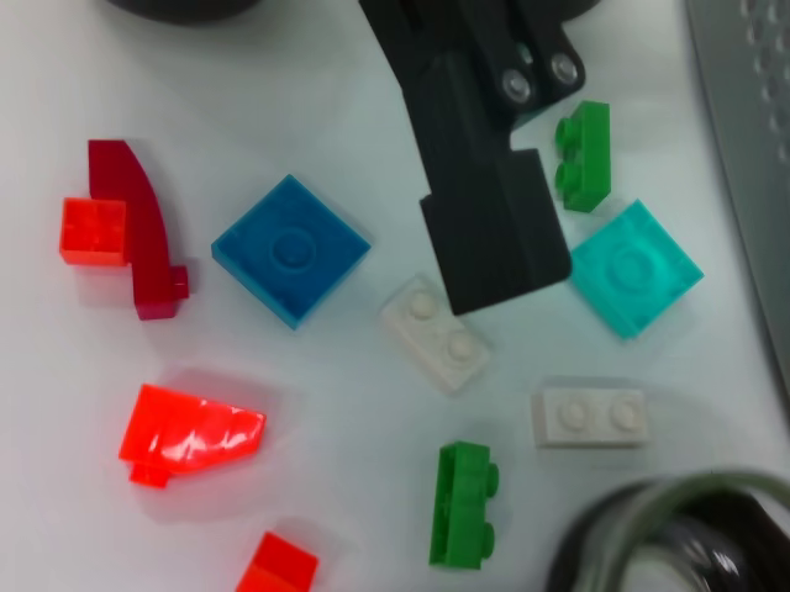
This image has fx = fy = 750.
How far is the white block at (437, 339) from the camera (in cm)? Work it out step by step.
Actual span: about 3.3 cm
Edge pixels: (396, 294), (471, 375)
Apparent span = sqrt((471 - 396)^2 + (375 - 294)^2) = 110 px
Depth = focal length * actual span / apparent span = 750 * 3.3 / 110 = 22.5 cm
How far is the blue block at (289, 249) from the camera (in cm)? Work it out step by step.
Actual span: about 3.1 cm
Edge pixels: (248, 212), (332, 288)
Apparent span = sqrt((332 - 248)^2 + (288 - 212)^2) = 113 px
Depth = focal length * actual span / apparent span = 750 * 3.1 / 113 = 20.6 cm
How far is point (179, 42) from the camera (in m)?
0.234
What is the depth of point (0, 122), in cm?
21.4
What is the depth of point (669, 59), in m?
0.272
